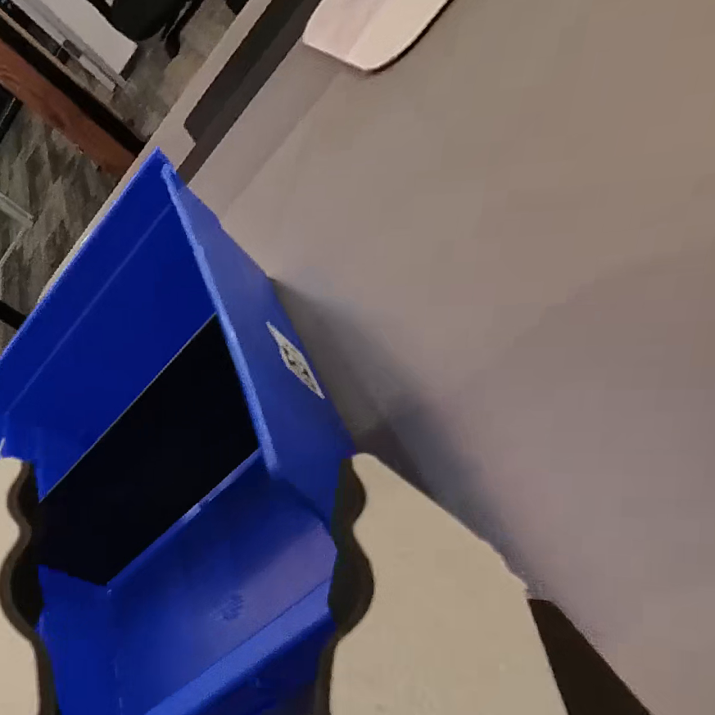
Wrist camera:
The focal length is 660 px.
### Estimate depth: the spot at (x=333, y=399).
345 millimeters

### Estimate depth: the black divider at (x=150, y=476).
336 millimeters

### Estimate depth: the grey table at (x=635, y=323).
272 millimeters

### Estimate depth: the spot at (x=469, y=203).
365 millimeters

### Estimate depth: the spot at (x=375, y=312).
364 millimeters

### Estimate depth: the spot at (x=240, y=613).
299 millimeters

